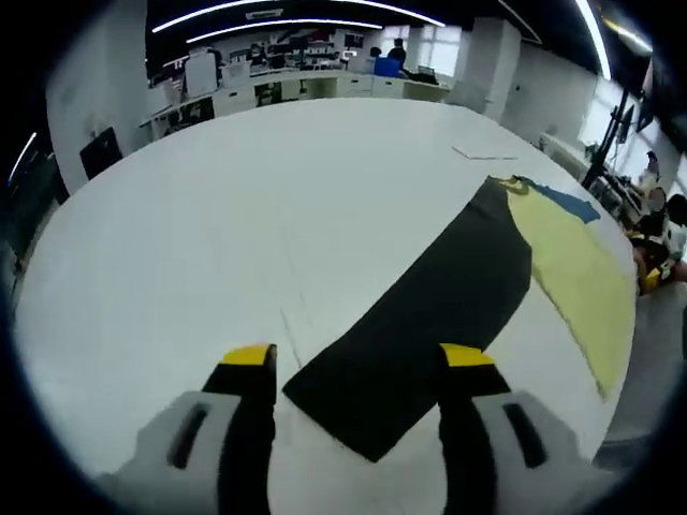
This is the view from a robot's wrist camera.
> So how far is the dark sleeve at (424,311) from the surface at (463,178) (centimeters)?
29.2 centimeters.
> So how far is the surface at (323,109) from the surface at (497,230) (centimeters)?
60.0 centimeters.
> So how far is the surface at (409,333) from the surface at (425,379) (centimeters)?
4.3 centimeters.
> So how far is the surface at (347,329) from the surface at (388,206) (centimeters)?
18.0 centimeters.
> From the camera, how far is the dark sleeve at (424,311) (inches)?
7.7 inches.
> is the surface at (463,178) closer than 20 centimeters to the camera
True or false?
False.
